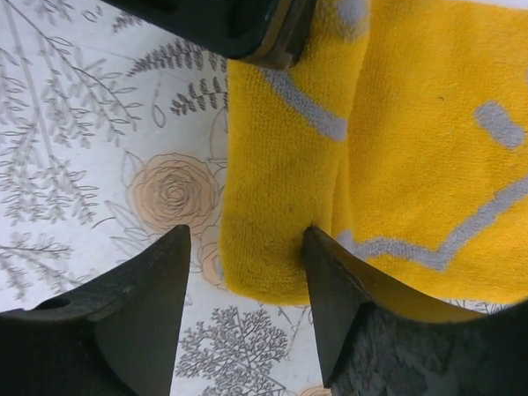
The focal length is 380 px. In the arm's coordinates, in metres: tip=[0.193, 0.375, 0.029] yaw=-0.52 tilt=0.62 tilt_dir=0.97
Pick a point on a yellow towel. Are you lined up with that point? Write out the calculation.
Yellow towel: pixel (427, 142)
Where the gripper would land if lowered straight down: (246, 232)
Offset right in the picture: about 0.073 m
Offset up in the picture: about 0.035 m
Picture right, in the arm's axes = (cos(yaw), sin(yaw)) = (cos(-0.52), sin(-0.52)) = (0.868, -0.497)
Picture up, in the arm's axes = (-sin(yaw), cos(yaw)) = (0.497, 0.868)
Move = offset right * picture right + offset up * picture up = 0.073 * (0.868, -0.497) + 0.035 * (0.497, 0.868) = (0.081, -0.006) m
Goal = tip + move = (0.193, 0.375) + (0.081, -0.006) = (0.274, 0.369) m
Length of the move = sqrt(0.081^2 + (-0.006)^2) = 0.081 m
Lined up (within 0.02 m)? 0.081 >= 0.02, so no
